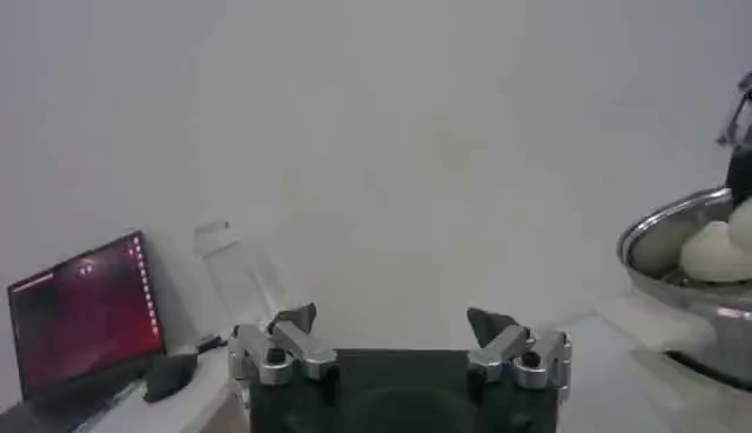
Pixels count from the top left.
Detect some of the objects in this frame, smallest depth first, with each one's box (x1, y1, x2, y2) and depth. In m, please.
1. metal bowl: [618, 187, 752, 313]; 0.429 m
2. black computer mouse: [143, 354, 197, 402]; 0.574 m
3. laptop: [0, 232, 164, 433]; 0.806 m

